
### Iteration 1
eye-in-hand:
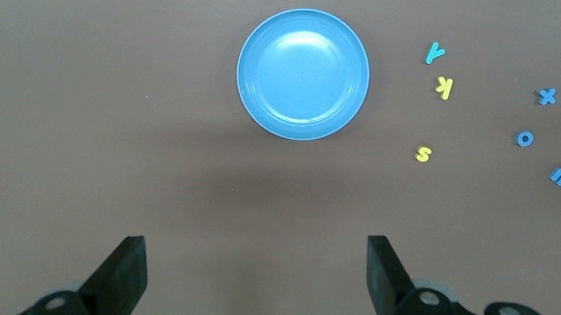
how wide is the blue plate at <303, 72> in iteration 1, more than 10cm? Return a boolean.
true

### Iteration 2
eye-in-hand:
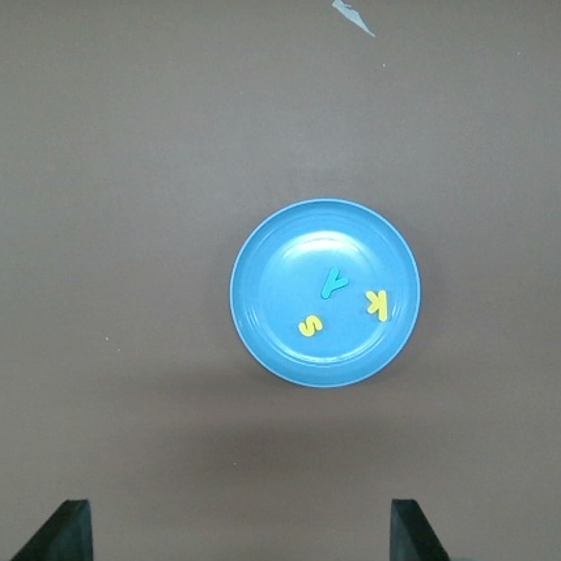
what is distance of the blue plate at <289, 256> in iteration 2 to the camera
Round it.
54cm
